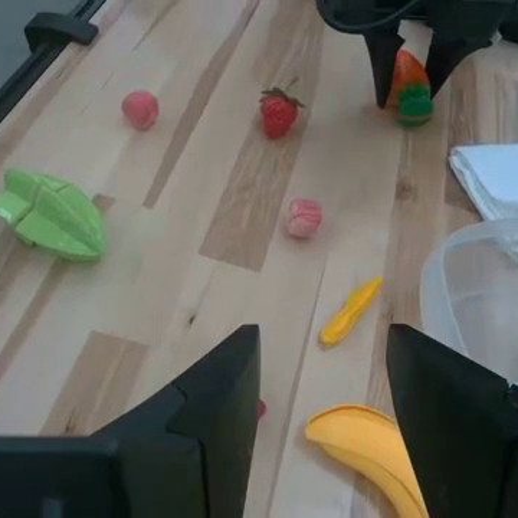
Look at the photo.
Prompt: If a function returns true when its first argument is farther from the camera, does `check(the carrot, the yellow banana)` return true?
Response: yes

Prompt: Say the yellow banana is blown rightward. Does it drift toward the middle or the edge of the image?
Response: the edge

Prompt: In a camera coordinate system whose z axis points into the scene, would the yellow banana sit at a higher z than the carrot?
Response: no

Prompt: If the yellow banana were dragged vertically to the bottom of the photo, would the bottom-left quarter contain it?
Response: no

